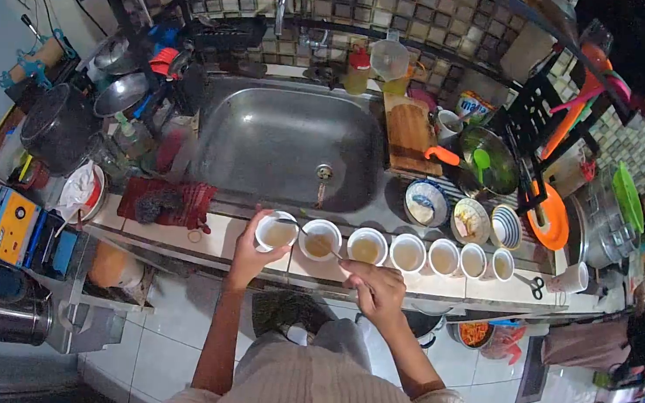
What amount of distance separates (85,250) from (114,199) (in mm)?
344

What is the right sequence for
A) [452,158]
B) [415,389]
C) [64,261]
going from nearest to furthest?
[415,389] → [452,158] → [64,261]

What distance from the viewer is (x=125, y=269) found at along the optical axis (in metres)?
0.98

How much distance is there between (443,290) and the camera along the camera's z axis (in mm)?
516

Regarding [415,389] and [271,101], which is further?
[271,101]

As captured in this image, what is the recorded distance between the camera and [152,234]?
1.627 ft

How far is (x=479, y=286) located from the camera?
1.690ft

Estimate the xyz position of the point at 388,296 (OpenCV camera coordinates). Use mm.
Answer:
(81, 110, 299)

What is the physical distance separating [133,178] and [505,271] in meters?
0.87

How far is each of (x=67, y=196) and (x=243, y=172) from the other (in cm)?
49.6

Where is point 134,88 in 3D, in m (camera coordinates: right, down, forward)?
(-0.471, -0.311, 0.524)

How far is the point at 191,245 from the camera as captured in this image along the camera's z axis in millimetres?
495

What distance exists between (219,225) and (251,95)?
0.46 m

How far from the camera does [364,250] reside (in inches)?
19.47

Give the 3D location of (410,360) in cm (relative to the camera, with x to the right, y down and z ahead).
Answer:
(14.1, 22.9, 33.4)

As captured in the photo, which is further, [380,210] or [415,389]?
[380,210]

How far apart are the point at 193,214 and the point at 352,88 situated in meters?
0.55

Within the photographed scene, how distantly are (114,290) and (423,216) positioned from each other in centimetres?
137.9

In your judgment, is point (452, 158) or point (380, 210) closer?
point (452, 158)

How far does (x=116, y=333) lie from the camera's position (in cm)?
95.4

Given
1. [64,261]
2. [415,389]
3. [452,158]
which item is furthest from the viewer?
[64,261]

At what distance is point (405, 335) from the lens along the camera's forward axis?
33.7cm

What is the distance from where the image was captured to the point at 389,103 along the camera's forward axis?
65.3 cm
